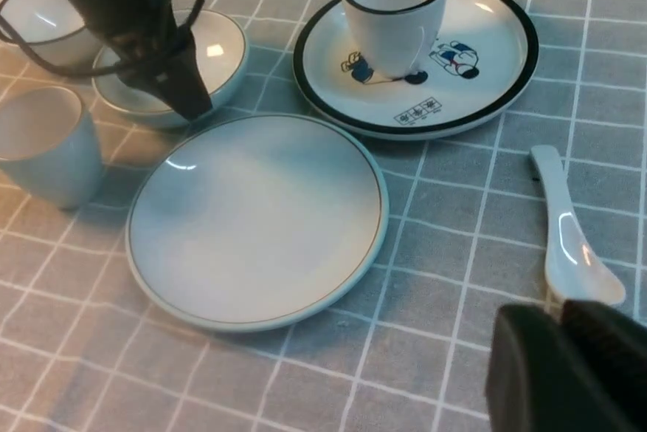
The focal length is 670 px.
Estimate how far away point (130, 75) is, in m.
0.438
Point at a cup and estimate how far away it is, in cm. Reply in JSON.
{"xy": [37, 135], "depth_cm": 48.8}
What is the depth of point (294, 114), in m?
0.511
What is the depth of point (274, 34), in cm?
60.8
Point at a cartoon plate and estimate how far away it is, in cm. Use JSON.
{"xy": [431, 104], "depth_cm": 51.8}
